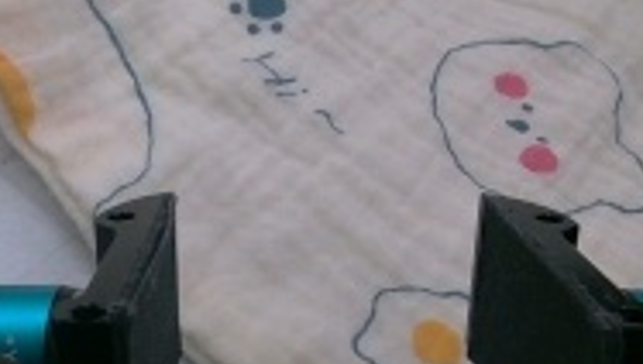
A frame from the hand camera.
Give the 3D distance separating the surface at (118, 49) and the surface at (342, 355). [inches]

~3.3in

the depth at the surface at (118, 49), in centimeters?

~16.4cm

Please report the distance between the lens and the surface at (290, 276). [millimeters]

~138mm

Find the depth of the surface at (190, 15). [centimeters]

~17.8cm

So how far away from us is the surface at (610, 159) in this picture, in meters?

~0.180m

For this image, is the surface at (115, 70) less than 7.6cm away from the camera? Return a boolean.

false

